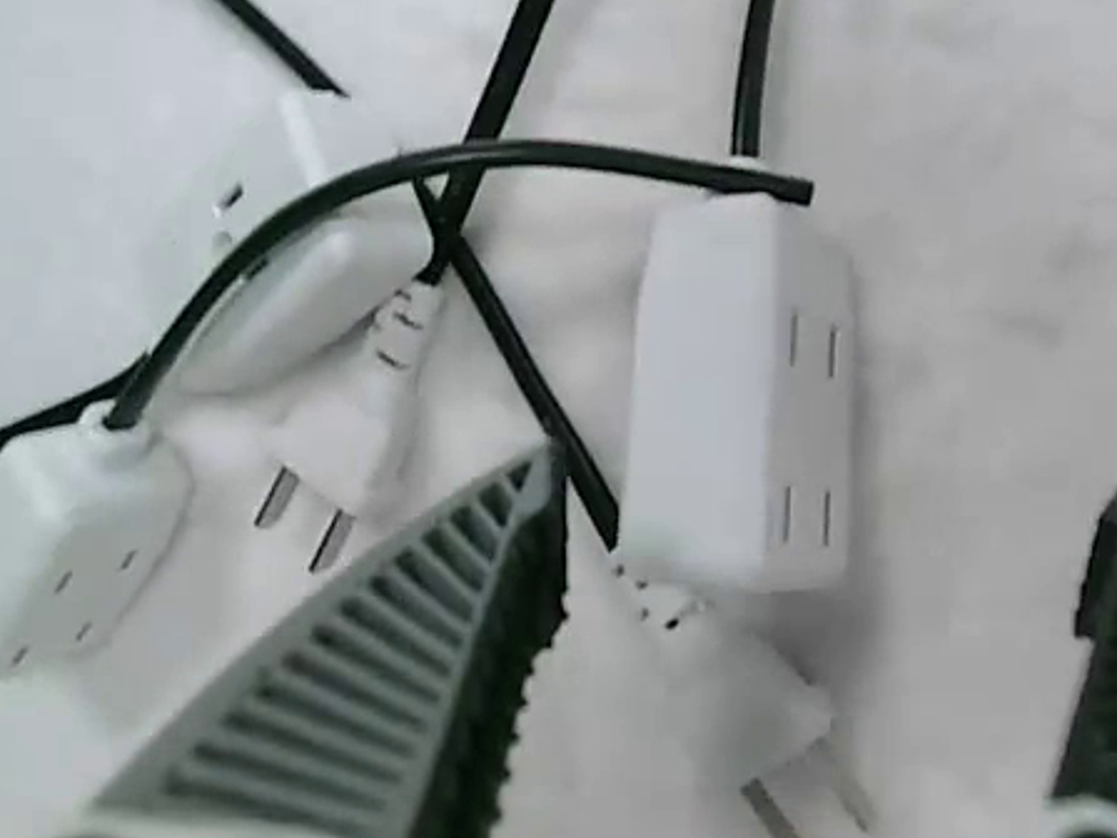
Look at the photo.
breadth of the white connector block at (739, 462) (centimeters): 3.3
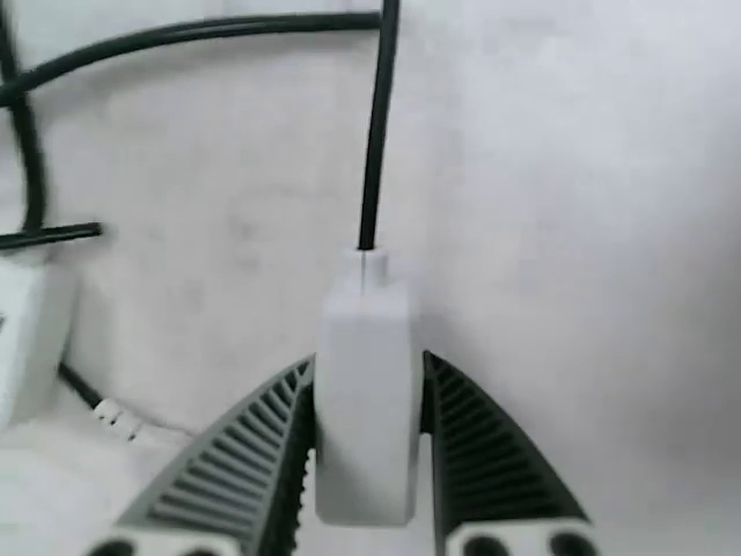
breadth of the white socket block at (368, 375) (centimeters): 2.2
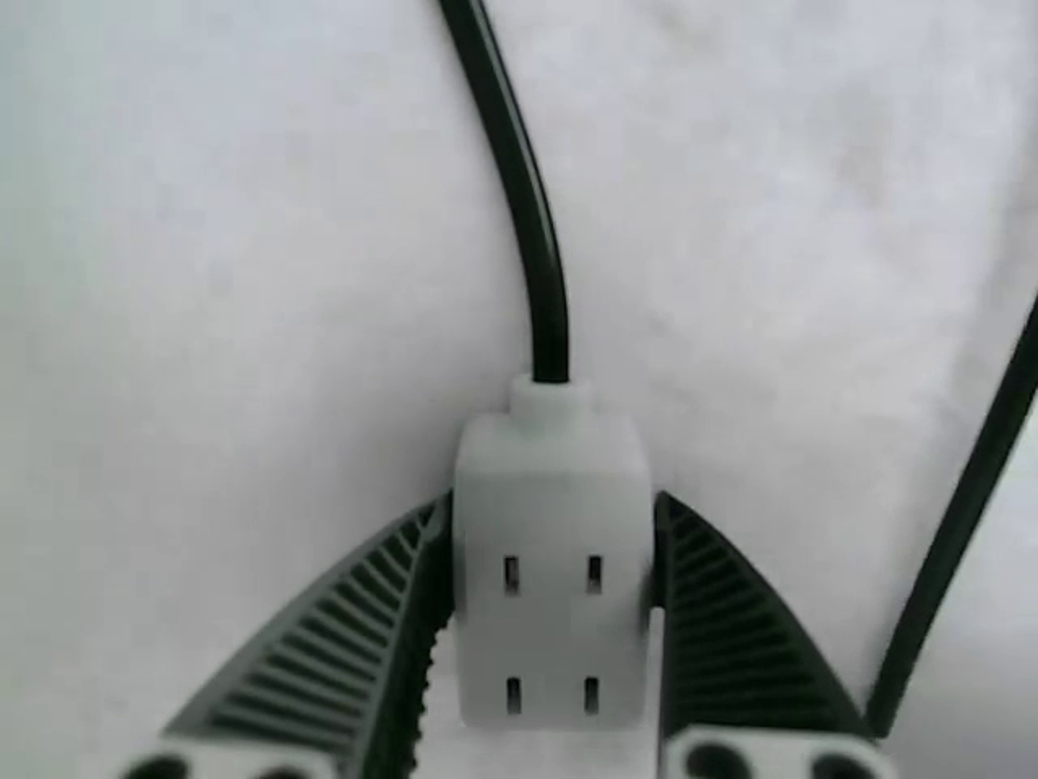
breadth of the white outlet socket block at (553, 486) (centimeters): 3.0
